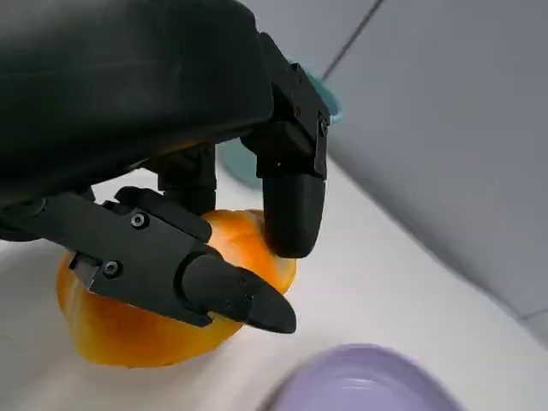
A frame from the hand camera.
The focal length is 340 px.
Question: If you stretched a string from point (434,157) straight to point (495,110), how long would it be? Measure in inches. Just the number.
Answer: 2.6

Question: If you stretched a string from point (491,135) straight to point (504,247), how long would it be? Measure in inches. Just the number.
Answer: 4.8

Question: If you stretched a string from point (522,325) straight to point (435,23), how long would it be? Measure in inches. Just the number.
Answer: 13.0

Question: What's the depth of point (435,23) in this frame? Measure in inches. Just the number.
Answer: 11.6

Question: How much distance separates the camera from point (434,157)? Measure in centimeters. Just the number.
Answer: 34.3

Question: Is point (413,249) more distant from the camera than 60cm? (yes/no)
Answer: no

